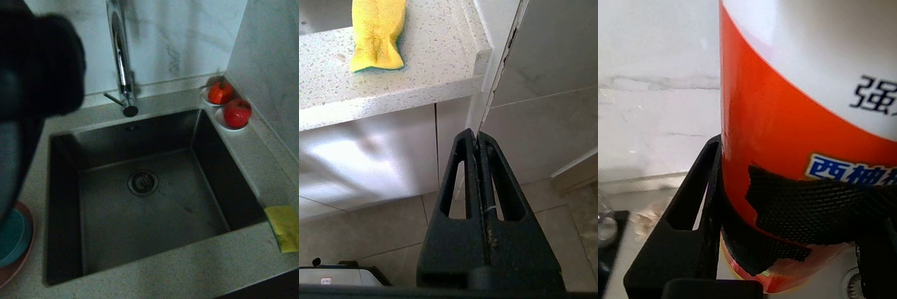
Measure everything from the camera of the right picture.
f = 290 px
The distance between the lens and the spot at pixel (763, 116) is 63 mm.
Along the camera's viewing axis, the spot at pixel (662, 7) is 403 mm out.
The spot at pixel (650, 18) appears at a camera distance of 416 mm.
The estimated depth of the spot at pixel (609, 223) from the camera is 691 mm.
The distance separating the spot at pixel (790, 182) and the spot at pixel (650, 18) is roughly 418 mm.
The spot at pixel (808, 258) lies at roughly 98 mm from the camera.
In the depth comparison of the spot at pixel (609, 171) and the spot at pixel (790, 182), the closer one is the spot at pixel (790, 182).
